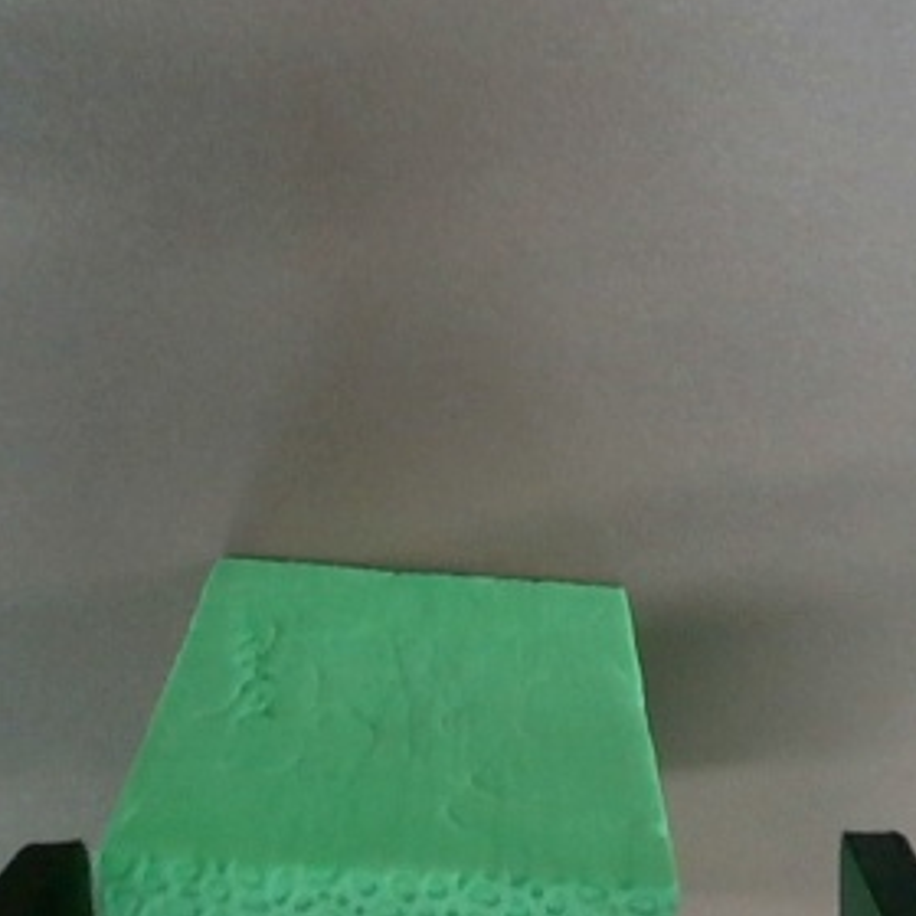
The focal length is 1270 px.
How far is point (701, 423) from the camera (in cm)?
17.4
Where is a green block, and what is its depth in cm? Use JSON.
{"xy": [387, 865], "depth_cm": 12.8}
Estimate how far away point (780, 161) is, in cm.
16.1
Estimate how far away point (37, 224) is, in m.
0.161
